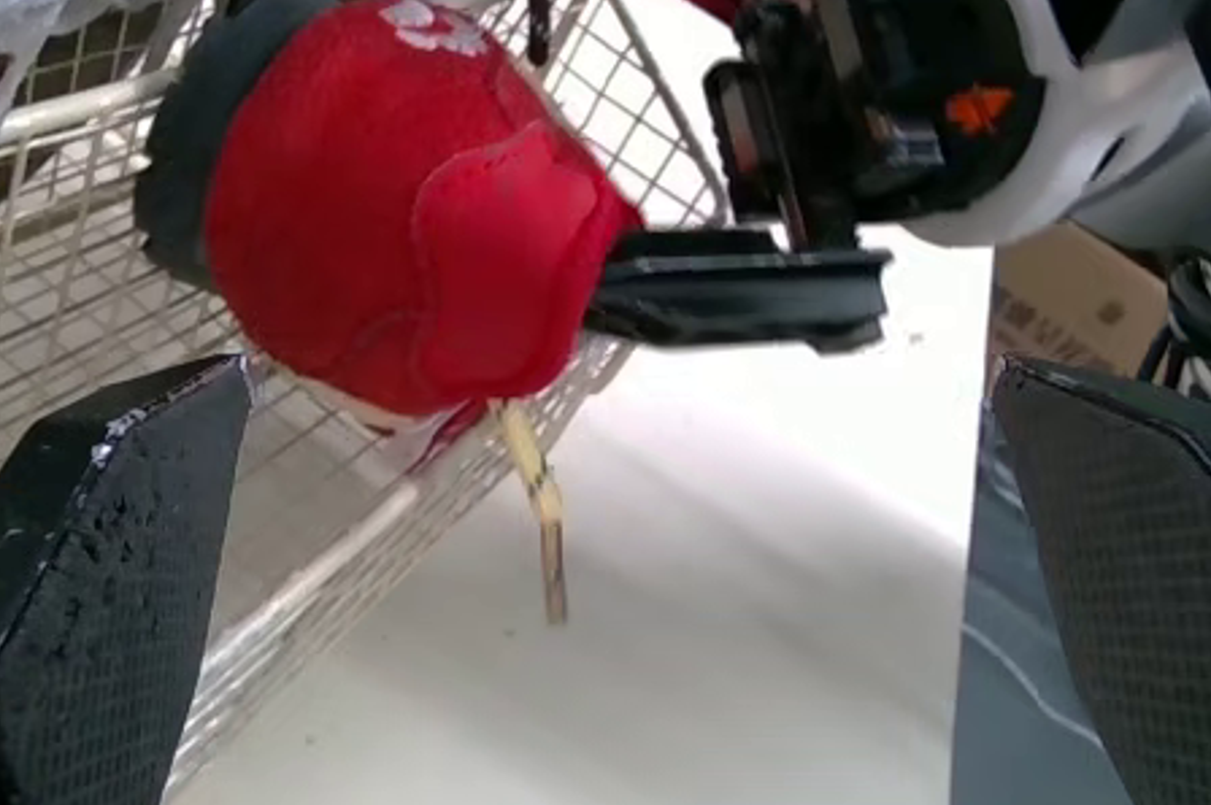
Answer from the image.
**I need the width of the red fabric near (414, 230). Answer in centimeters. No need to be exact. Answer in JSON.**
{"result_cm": 6}

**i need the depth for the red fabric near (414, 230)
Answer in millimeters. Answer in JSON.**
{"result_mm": 144}

